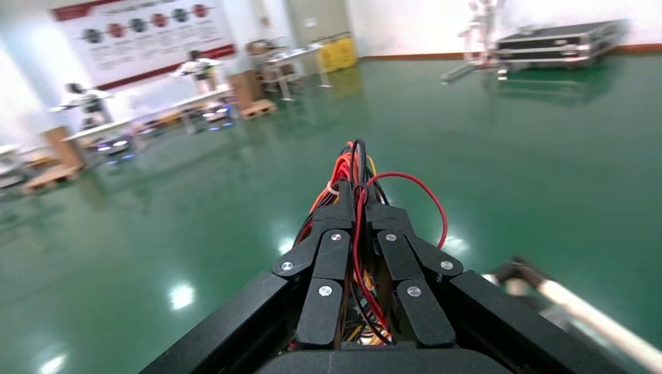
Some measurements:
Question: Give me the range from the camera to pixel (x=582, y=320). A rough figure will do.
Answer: 21 inches

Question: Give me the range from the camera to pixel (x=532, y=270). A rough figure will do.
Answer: 25 inches

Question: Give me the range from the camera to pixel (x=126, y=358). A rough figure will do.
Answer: 73 inches

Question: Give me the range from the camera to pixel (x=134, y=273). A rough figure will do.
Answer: 101 inches

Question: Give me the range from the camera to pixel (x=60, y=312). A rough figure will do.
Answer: 92 inches

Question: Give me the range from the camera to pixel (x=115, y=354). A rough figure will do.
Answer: 75 inches

